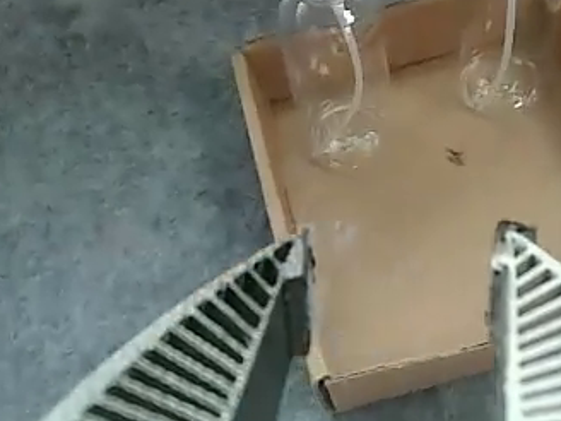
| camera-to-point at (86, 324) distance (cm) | 32.9 |
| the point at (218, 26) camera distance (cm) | 39.7 |
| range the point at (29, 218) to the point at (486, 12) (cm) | 22.0 |
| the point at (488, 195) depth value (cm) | 32.5 |
